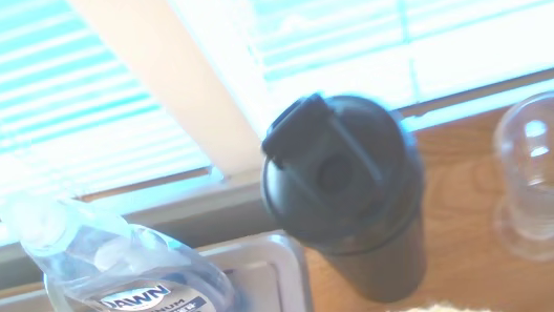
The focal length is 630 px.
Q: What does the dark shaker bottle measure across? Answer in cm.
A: From the image, the width of the dark shaker bottle is estimated at 9.5 cm.
